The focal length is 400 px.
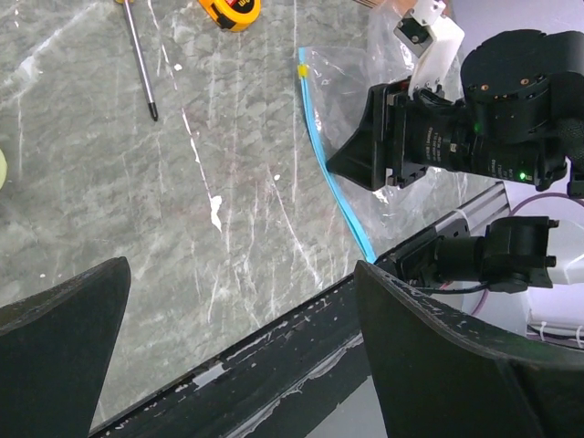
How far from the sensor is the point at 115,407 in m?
0.28

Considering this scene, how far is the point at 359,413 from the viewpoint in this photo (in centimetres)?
45.4

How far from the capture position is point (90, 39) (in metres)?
0.30

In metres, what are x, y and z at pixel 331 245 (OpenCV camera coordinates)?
(0.044, 0.031, 0.456)

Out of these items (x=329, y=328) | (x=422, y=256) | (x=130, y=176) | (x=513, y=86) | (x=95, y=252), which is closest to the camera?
(x=513, y=86)

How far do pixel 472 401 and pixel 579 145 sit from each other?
0.28 metres

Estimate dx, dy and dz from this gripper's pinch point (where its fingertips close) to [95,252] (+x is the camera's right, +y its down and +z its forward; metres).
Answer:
(-0.129, 0.007, 0.136)

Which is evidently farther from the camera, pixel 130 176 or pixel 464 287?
pixel 464 287

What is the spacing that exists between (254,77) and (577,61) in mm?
264

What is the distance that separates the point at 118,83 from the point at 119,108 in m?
0.02

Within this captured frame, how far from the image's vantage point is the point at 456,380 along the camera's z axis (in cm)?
7.6

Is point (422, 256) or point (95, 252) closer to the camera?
point (95, 252)

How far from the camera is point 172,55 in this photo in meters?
0.34

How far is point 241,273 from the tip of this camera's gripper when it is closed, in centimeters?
22.7

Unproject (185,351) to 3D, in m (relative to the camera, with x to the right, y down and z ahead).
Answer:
(-0.090, 0.112, 0.326)

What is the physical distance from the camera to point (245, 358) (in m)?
0.36

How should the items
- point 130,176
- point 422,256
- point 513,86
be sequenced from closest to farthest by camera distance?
point 513,86 < point 130,176 < point 422,256

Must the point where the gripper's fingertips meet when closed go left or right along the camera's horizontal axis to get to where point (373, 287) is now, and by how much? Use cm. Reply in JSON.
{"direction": "right", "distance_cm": 4.5}

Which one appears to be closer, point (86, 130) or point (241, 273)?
point (86, 130)

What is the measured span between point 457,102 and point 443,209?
0.977 ft

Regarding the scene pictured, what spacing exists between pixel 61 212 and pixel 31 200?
0.02 m

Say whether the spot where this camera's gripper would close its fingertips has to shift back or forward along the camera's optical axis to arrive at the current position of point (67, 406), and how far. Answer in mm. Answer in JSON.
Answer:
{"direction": "back", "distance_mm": 51}

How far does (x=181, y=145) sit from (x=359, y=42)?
0.32 m

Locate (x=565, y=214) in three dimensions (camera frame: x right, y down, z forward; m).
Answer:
(0.477, -0.007, 0.731)

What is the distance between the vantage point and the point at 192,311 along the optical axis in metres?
0.33

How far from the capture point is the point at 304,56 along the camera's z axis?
456 mm

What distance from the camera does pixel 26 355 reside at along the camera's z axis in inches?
3.09
